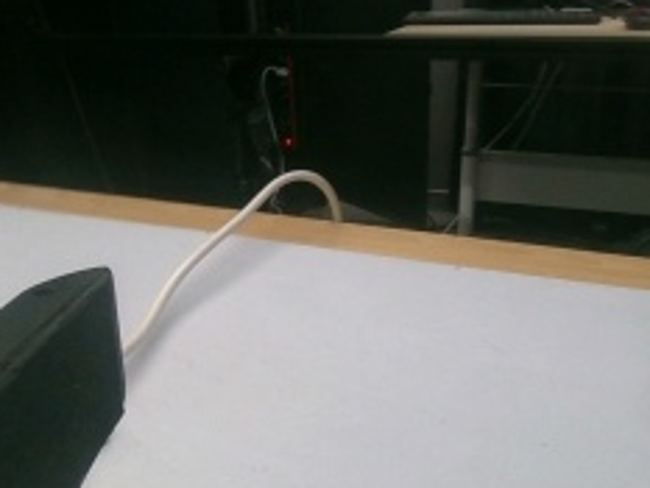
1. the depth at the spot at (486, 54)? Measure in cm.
106.7 cm
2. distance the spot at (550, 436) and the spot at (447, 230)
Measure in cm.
173.2 cm
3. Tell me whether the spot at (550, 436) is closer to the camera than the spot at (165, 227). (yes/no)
Yes
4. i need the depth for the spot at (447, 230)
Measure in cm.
196.4 cm
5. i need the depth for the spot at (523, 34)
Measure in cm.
115.4 cm
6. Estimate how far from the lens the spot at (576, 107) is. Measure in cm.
195.2 cm
